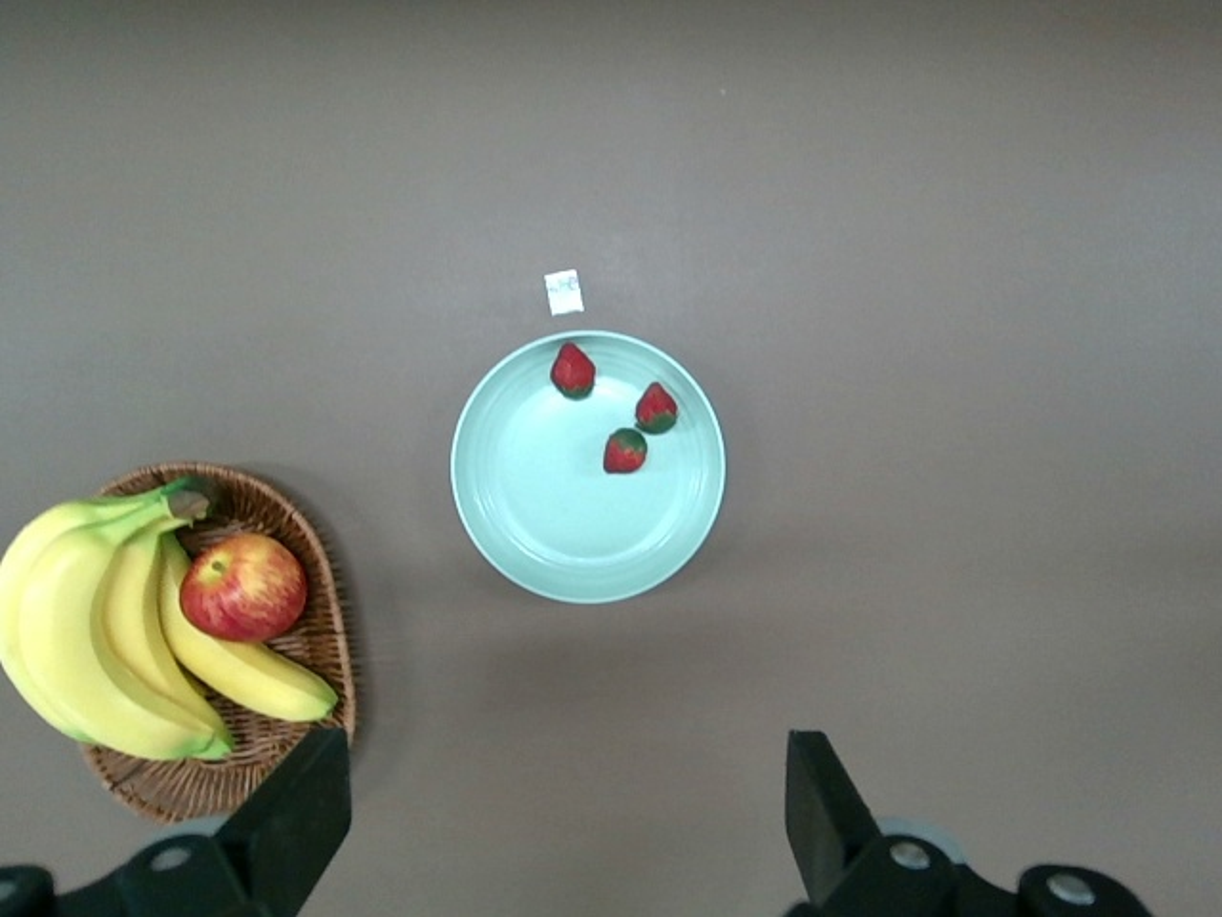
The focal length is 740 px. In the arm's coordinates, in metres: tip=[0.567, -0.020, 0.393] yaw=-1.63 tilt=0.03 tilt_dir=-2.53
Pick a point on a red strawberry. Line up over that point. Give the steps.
Red strawberry: pixel (625, 449)
Spot straight below the gripper: (593, 490)
Gap right in the picture ≈ 0.023 m
Gap up in the picture ≈ 0.032 m
Picture right, in the arm's axes = (cos(yaw), sin(yaw)) = (cos(-1.63), sin(-1.63)) = (-0.059, -0.998)
Picture up, in the arm's axes = (-sin(yaw), cos(yaw)) = (0.998, -0.059)
Move = gap right · picture right + gap up · picture up = 0.023 · (-0.059, -0.998) + 0.032 · (0.998, -0.059) = (0.031, -0.025) m
New position = tip + move = (0.567, -0.020) + (0.031, -0.025) = (0.598, -0.045) m
Length of the move = √(0.031² + (-0.025)²) = 0.040 m
Already lined up (within 0.02 m)? 0.040 ≥ 0.02, so no
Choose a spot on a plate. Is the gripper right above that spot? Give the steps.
Plate: pixel (579, 533)
Spot straight below the gripper: (593, 490)
Gap right in the picture ≈ -0.011 m
Gap up in the picture ≈ -0.033 m
Picture right, in the arm's axes = (cos(yaw), sin(yaw)) = (cos(-1.63), sin(-1.63)) = (-0.059, -0.998)
Picture up, in the arm's axes = (-sin(yaw), cos(yaw)) = (0.998, -0.059)
Move = gap right · picture right + gap up · picture up = -0.011 · (-0.059, -0.998) + (-0.033) · (0.998, -0.059) = (-0.032, 0.013) m
New position = tip + move = (0.567, -0.020) + (-0.032, 0.013) = (0.535, -0.007) m
Length of the move = √((-0.032)² + 0.013²) = 0.035 m
Lined up (within 0.02 m)? 0.035 ≥ 0.02, so no
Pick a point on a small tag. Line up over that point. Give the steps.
Small tag: pixel (562, 285)
Spot straight below the gripper: (593, 490)
Gap right in the picture ≈ -0.020 m
Gap up in the picture ≈ 0.151 m
Picture right, in the arm's axes = (cos(yaw), sin(yaw)) = (cos(-1.63), sin(-1.63)) = (-0.059, -0.998)
Picture up, in the arm's axes = (-sin(yaw), cos(yaw)) = (0.998, -0.059)
Move = gap right · picture right + gap up · picture up = -0.020 · (-0.059, -0.998) + 0.151 · (0.998, -0.059) = (0.152, 0.011) m
New position = tip + move = (0.567, -0.020) + (0.152, 0.011) = (0.719, -0.009) m
Length of the move = √(0.152² + 0.011²) = 0.152 m
Already lined up (within 0.02 m)? 0.152 ≥ 0.02, so no
